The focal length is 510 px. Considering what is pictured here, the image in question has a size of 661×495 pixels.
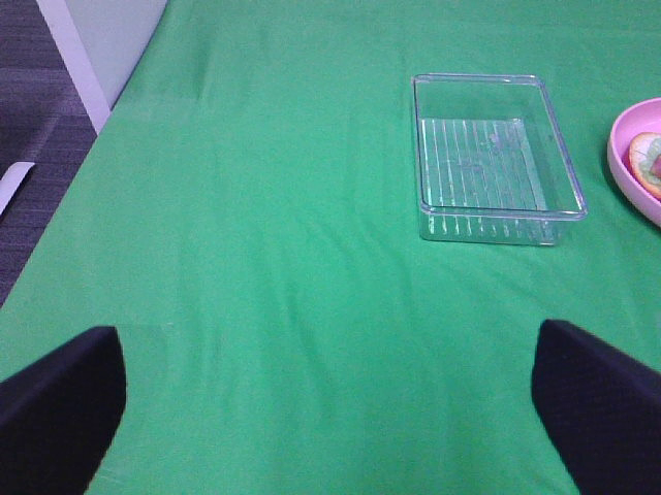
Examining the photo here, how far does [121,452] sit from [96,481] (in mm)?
21

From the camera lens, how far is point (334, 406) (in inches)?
14.16

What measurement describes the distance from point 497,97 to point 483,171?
0.299 feet

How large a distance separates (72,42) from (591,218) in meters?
0.529

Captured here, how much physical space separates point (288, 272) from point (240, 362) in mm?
87

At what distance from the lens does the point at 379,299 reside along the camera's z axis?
0.416 metres

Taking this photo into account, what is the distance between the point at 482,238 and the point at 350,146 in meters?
0.169

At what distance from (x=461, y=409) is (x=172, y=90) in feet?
1.524

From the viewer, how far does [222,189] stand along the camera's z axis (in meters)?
0.496

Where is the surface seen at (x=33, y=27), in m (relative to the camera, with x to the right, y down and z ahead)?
(-1.224, -0.821, 2.135)

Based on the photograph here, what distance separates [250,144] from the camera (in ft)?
1.765

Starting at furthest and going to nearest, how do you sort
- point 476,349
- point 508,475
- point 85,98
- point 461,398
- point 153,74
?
1. point 153,74
2. point 85,98
3. point 476,349
4. point 461,398
5. point 508,475

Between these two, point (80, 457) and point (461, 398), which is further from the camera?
point (461, 398)

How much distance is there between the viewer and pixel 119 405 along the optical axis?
0.385 feet

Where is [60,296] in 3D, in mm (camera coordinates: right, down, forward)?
(-218, 58, 418)

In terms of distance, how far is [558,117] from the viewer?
567 millimetres

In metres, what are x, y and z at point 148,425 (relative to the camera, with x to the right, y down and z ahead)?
(-0.123, 0.138, 0.352)

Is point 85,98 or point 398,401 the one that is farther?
point 85,98

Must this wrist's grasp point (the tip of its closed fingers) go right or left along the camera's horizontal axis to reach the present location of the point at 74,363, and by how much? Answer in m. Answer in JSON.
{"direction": "left", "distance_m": 0.048}

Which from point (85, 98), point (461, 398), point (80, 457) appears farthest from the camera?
point (85, 98)

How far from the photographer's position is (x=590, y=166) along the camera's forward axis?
0.516 metres

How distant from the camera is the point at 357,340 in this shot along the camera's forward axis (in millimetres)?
391

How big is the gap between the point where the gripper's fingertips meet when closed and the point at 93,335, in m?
0.052

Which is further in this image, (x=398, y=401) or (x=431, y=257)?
(x=431, y=257)

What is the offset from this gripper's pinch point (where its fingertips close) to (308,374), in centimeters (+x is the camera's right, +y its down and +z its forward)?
(-1.5, 7.9, 25.4)

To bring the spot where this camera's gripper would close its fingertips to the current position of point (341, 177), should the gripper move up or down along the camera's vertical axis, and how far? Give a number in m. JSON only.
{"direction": "up", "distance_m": 0.079}

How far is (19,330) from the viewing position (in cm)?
39.8
